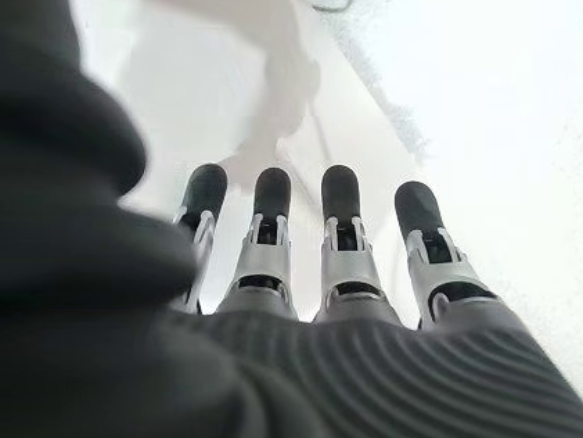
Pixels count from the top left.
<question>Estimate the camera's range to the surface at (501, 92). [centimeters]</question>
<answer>54.3</answer>
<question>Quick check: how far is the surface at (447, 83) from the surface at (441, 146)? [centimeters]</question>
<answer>8.8</answer>
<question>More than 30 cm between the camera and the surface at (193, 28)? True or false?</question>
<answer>false</answer>
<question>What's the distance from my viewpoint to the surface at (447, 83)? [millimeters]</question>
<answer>551</answer>
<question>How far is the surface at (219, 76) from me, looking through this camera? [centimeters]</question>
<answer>21.0</answer>
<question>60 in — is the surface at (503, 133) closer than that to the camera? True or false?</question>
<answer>true</answer>
